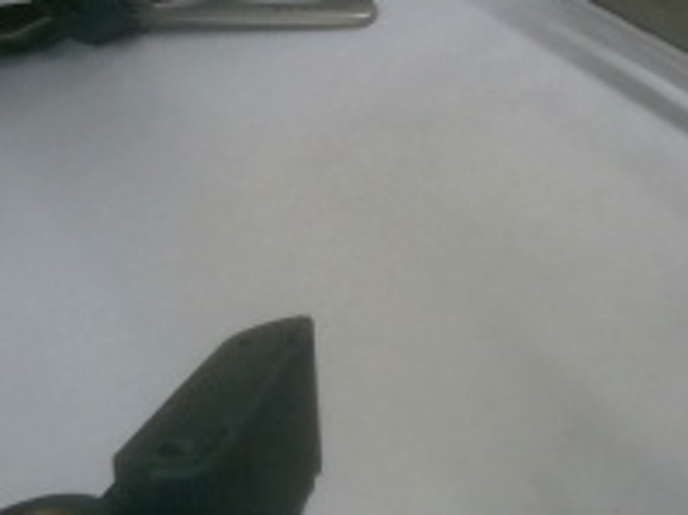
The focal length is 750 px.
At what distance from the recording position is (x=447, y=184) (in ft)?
0.736

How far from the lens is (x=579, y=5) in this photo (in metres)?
0.255

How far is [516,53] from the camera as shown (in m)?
0.250

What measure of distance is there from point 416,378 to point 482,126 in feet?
0.290

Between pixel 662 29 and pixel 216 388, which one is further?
pixel 662 29

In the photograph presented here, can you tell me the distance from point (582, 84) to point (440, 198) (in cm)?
6.1

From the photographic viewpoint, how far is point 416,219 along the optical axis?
0.220 m

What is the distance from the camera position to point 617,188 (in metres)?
0.205

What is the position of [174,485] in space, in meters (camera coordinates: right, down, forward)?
(-0.014, 0.020, 0.067)

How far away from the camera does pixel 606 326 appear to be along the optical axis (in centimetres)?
18.1

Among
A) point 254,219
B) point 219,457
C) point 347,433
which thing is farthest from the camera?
point 254,219

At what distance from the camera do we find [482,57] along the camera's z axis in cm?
25.3

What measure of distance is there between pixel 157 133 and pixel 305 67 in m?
0.055

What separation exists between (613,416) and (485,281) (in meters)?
0.051

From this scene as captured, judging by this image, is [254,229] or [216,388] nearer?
[216,388]

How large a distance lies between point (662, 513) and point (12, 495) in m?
0.161

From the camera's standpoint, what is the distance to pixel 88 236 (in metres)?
0.254

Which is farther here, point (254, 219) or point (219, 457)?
point (254, 219)

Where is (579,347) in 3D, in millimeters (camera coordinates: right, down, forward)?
(58, 22, 180)

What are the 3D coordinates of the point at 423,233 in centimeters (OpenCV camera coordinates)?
(2.3, -0.7, 21.6)

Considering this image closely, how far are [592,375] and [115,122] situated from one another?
19.2cm

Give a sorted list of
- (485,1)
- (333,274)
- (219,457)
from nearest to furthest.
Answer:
1. (219,457)
2. (333,274)
3. (485,1)

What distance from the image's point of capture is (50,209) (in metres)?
0.267
